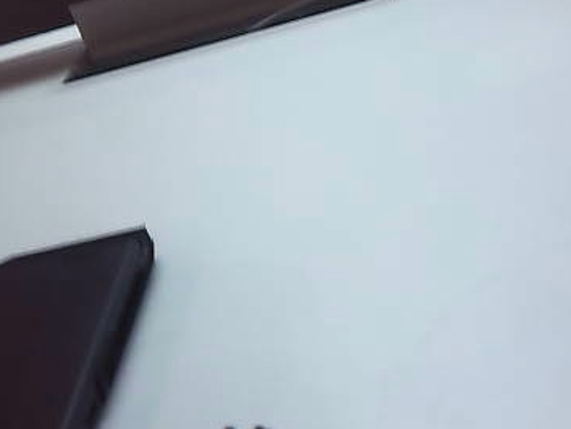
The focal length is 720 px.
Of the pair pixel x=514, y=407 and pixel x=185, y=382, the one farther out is pixel x=185, y=382.
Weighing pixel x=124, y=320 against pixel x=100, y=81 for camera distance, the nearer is pixel x=124, y=320.
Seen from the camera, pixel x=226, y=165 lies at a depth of 0.52m.
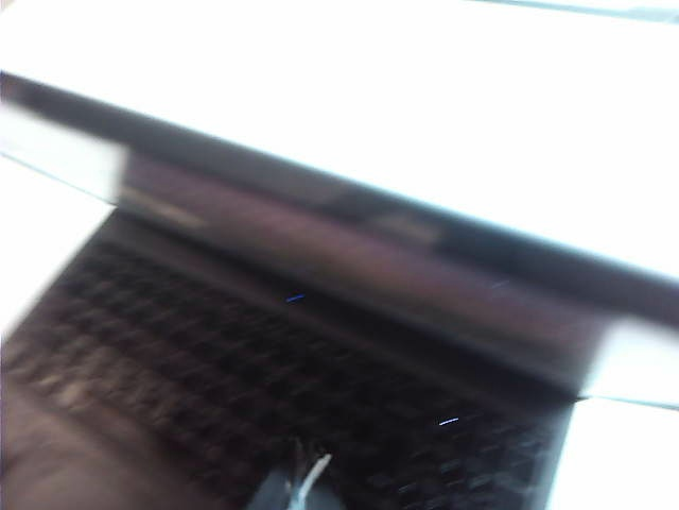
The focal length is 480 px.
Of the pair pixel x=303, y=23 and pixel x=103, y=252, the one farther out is pixel x=303, y=23.
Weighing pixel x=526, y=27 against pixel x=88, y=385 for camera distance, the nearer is pixel x=88, y=385.
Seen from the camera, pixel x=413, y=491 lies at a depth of 0.25m.
